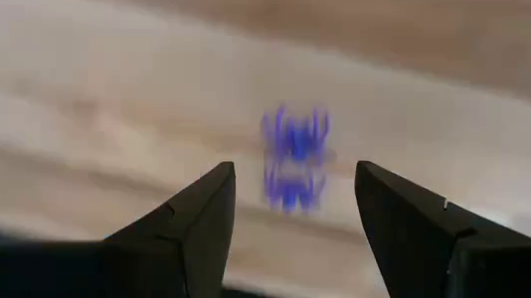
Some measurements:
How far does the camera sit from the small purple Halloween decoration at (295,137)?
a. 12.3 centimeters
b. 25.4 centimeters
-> a
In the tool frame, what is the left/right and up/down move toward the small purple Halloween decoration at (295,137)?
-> left by 0.1 centimeters and up by 0.6 centimeters
